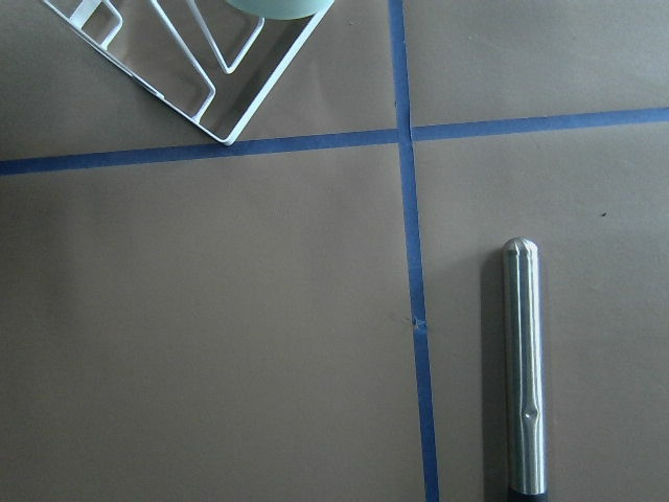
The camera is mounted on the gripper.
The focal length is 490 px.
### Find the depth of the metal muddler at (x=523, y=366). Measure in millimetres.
The metal muddler at (x=523, y=366) sits about 329 millimetres away.

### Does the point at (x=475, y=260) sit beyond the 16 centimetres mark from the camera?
yes

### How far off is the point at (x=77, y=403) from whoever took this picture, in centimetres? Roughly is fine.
Somewhere near 34 centimetres.

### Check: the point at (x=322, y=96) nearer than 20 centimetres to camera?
no

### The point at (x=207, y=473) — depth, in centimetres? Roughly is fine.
Roughly 34 centimetres from the viewpoint.

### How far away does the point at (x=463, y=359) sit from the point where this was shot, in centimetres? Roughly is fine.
Depth: 34 centimetres.

